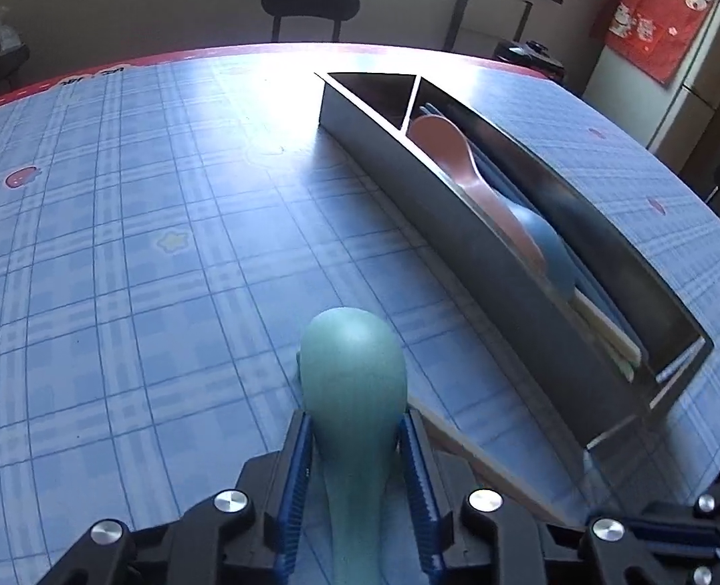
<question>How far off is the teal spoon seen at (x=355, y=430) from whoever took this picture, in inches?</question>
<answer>4.6 inches</answer>
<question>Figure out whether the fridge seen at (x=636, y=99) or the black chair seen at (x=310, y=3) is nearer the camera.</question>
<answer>the black chair</answer>
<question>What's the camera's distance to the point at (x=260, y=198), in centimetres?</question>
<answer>21.4 centimetres</answer>
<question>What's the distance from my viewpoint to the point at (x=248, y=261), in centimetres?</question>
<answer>18.2 centimetres</answer>
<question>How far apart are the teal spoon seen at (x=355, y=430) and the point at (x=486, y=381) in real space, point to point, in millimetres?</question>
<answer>71 millimetres</answer>
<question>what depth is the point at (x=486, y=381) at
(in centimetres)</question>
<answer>16.2 centimetres</answer>
